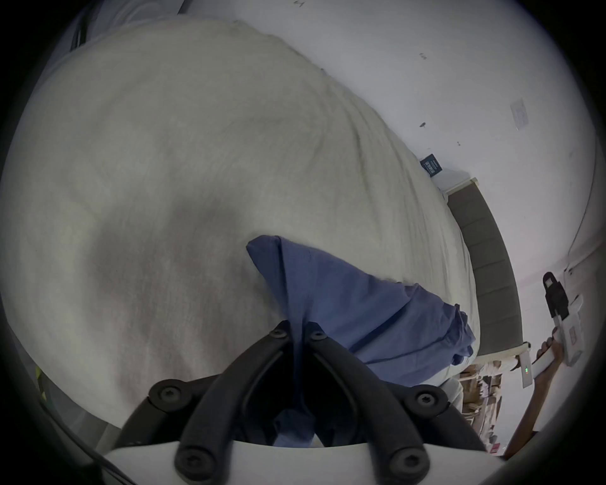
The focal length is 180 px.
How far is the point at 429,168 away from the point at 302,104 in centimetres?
122.8

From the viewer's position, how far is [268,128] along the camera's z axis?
0.18 m

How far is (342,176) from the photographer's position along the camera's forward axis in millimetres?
227

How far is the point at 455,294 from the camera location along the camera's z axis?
46.7cm

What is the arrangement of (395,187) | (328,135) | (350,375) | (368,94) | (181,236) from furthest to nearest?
(368,94) → (395,187) → (328,135) → (181,236) → (350,375)

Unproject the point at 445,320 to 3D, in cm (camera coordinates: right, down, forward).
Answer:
(24.0, 12.9, 22.2)

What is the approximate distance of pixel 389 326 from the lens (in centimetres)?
18.0

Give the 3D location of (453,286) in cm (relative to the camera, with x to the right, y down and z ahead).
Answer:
(51.3, 14.7, 46.7)

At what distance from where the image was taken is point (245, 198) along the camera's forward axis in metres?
0.14

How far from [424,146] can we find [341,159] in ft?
3.66

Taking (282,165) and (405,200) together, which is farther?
(405,200)

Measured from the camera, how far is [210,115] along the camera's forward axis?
0.448 feet

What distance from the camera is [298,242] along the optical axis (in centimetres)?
15.2

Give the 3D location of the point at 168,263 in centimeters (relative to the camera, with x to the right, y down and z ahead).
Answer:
(-8.2, 1.2, 8.9)

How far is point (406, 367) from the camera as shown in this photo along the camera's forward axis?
0.576 feet

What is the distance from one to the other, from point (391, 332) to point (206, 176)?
245 millimetres

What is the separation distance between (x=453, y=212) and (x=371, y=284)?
1.29 meters

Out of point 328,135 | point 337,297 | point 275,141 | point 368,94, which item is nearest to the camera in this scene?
point 337,297

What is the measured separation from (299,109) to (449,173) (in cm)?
137.3

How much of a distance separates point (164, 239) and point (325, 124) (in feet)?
0.95

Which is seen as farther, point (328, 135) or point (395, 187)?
point (395, 187)

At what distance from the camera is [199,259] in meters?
0.10

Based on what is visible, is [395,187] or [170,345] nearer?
[170,345]
